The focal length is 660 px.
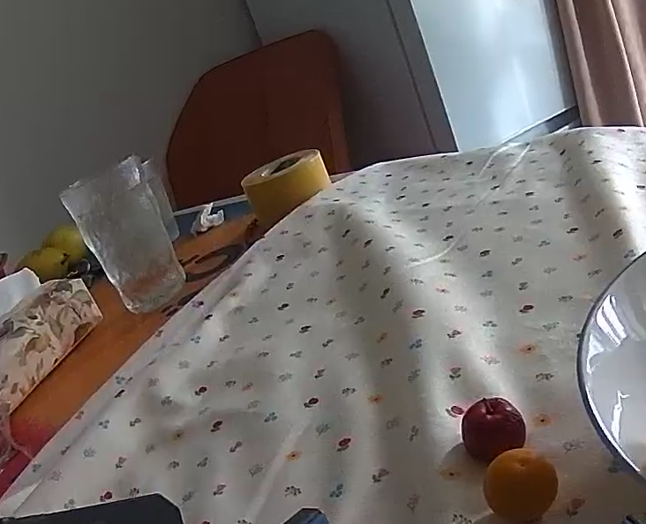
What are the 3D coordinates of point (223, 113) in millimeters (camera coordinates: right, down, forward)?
(-210, -305, 1321)

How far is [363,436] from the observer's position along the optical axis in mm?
280

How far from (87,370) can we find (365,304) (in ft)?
0.823

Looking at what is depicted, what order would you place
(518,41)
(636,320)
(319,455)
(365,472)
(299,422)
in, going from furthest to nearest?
(518,41) > (299,422) > (319,455) > (365,472) > (636,320)

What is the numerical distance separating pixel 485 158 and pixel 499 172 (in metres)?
0.044

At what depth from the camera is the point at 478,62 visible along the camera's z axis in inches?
42.67

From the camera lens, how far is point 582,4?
113.7 centimetres

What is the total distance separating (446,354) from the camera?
29.7 cm

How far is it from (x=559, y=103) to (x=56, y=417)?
3.516 feet

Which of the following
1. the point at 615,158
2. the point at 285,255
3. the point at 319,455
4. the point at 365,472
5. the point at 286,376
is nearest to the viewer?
the point at 365,472

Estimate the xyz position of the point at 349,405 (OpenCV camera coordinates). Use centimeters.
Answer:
(1.2, 6.7, 30.5)

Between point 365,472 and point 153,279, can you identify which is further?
point 153,279

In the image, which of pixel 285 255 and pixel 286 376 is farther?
pixel 285 255

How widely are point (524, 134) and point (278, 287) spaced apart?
83.1cm

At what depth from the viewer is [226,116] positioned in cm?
131.3

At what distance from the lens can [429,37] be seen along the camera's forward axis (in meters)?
1.026

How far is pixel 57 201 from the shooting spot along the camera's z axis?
1.288 m

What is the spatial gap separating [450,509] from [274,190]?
42.6 cm

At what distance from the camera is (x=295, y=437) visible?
301mm

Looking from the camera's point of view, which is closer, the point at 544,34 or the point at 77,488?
the point at 77,488

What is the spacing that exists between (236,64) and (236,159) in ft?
0.712

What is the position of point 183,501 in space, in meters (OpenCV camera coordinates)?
(-0.070, 0.109, 0.293)

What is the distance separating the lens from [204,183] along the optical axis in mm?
1335
